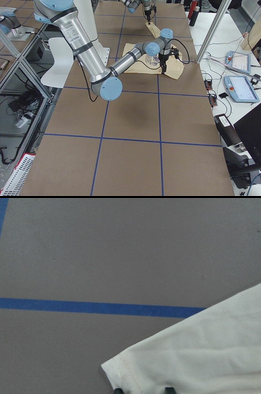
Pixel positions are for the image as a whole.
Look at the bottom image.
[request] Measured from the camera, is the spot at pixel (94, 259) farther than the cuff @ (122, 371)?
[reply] Yes.
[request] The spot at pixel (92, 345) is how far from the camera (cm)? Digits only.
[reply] 16.4
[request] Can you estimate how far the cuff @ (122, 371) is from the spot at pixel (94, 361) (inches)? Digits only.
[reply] 1.0
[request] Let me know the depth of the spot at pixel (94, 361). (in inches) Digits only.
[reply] 6.3
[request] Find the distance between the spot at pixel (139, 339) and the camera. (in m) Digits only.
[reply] 0.163
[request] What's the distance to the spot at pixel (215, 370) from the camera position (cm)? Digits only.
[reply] 14.9
